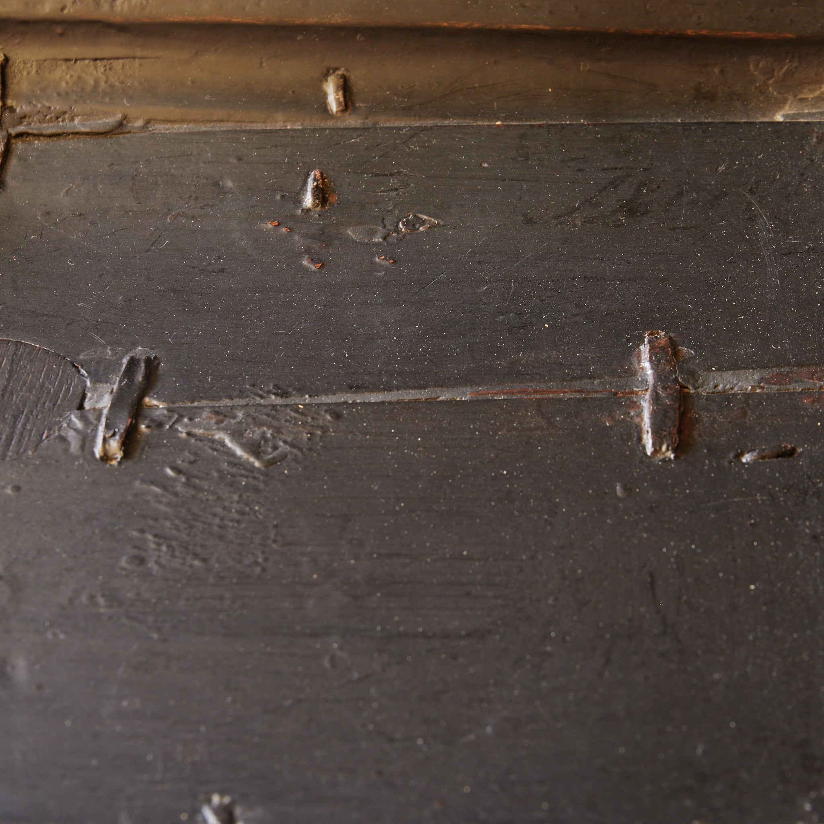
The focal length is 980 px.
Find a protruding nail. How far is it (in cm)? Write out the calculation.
Location: (659, 396)
Opposite edges: (656, 331), (661, 456)
Size in the image = sqrt((661 - 656)**2 + (456 - 331)**2) = 125 px
True size ~ 1.5 cm
Distance from the camera = focal length * true size / size in the image = 980 * 1.5 / 125 = 11.8 cm
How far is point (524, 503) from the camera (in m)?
0.113
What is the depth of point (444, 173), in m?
0.132
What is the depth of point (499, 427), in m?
0.118
